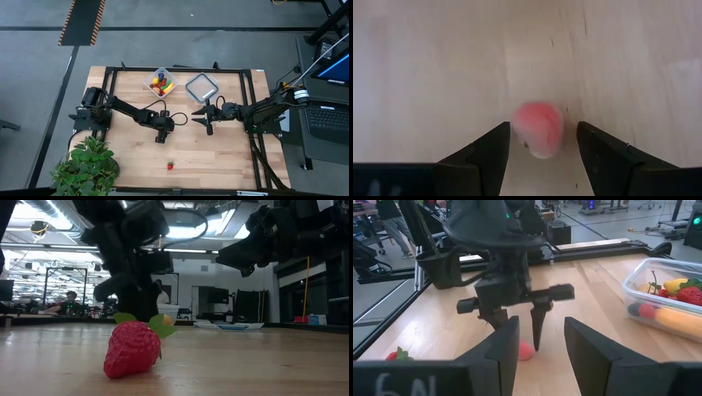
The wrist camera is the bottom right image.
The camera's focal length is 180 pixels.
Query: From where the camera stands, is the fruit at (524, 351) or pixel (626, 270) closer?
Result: The fruit at (524, 351), I think.
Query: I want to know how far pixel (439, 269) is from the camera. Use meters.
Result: Its depth is about 0.489 meters.
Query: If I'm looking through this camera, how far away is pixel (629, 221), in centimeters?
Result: 407.7 centimeters, roughly.
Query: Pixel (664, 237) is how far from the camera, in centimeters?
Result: Roughly 309.2 centimeters.
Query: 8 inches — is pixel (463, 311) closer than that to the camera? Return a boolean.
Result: false
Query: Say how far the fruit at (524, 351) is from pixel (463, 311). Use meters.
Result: Just about 0.113 meters.
